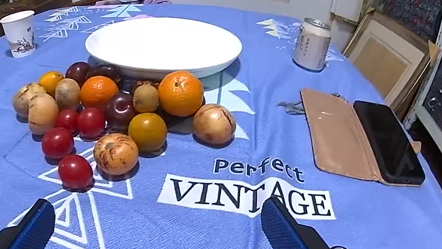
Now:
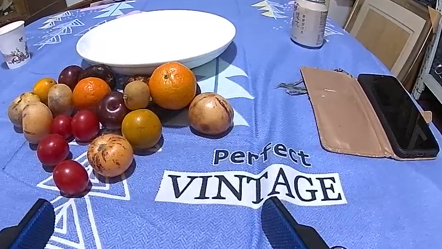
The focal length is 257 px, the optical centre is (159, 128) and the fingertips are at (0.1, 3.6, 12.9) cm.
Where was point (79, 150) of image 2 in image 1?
[83, 146]
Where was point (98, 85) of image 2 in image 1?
[108, 84]
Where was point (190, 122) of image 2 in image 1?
[194, 130]
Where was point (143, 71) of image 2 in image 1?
[151, 76]
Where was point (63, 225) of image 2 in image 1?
[66, 217]
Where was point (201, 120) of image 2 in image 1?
[206, 129]
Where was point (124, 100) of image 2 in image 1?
[133, 103]
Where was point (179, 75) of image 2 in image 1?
[189, 84]
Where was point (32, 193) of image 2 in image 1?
[34, 184]
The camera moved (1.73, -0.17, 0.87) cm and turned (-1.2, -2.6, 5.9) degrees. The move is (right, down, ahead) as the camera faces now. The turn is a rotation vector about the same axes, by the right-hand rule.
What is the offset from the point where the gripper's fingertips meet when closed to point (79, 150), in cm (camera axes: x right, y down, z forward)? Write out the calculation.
Match in image 1: (83, 146)
Lens distortion: small
Without the rotation = (83, 146) rotated by (1.2, 2.6, -5.9) degrees = (98, 147)
Parallax in x = 98 - 79 = 19 px
Pixels from centre = 98 - 159 = -61 px
Depth = (focal length * move right - pixels from centre * move ahead) / parallax = (257 * 1.73 - (-61) * 0.87) / 19 = (444.61 - (-53.07)) / 19 = 497.68 / 19 = 26.2 cm
Right of the camera: about -8.5 cm
Down from the camera: about 2.4 cm
Offset = (right, down, depth) - fingertips = (-8.5, 2.4, 26.2) - (0.1, 3.6, 12.9) = (-8.6, -1.2, 13.3) cm
If I closed now, would that point be between the fingertips? no
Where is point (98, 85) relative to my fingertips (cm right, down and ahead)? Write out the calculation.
Match in image 1: (108, 84)
Lens distortion: small
Without the rotation = (108, 84) rotated by (1.2, 2.6, -5.9) degrees = (115, 84)
Parallax in x = 115 - 98 = 17 px
Pixels from centre = 115 - 159 = -44 px
Depth = (focal length * move right - pixels from centre * move ahead) / parallax = (257 * 1.73 - (-44) * 0.87) / 17 = (444.61 - (-38.28)) / 17 = 482.89 / 17 = 28.4 cm
Right of the camera: about -6.9 cm
Down from the camera: about -4.9 cm
Offset = (right, down, depth) - fingertips = (-6.9, -4.9, 28.4) - (0.1, 3.6, 12.9) = (-7.0, -8.5, 15.5) cm
If I closed now, would that point be between the fingertips? no
